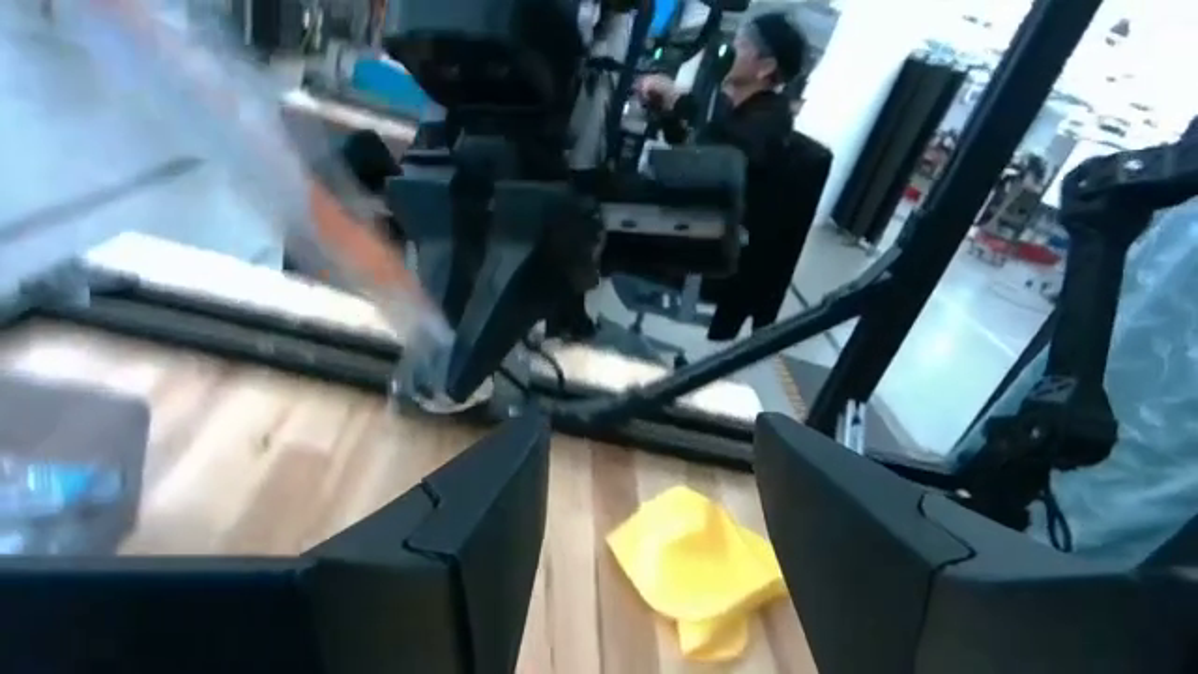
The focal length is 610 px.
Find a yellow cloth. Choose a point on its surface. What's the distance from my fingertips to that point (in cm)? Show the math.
Where the fingertips would meet: pixel (659, 448), depth ~ 11.0 cm
Yellow cloth: pixel (701, 568), depth ~ 45.9 cm
Forward = object depth - fingertip depth = 45.9 - 11.0 = 34.9 cm
Right of the fingertips ~ 6.4 cm
Down from the fingertips ~ 15.2 cm
Distance = sqrt(forward**2 + right**2 + down**2) = sqrt(34.9**2 + 6.4**2 + 15.2**2) = 38.6 cm
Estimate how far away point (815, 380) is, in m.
3.114
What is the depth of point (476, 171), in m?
0.229
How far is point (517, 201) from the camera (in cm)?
21.0
